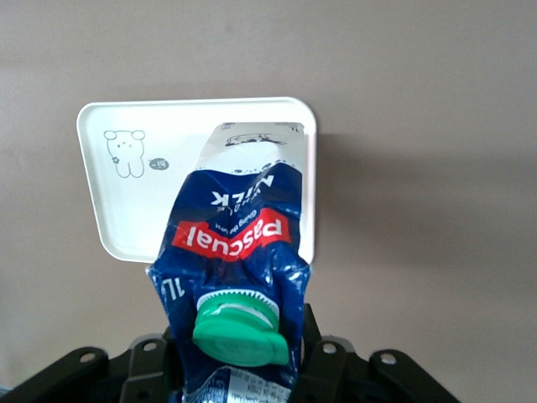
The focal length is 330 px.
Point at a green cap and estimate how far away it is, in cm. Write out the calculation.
Pixel: (236, 327)
Opposite edges: (195, 323), (282, 336)
Apparent span = √((282 - 195)² + (336 - 323)²) = 88 px
True span ≈ 3.0 cm
Depth = focal length × true span / apparent span = 330 × 3.0 / 88 = 11.2 cm
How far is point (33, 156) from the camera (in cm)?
46.4
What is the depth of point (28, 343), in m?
0.598
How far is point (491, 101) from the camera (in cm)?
32.6
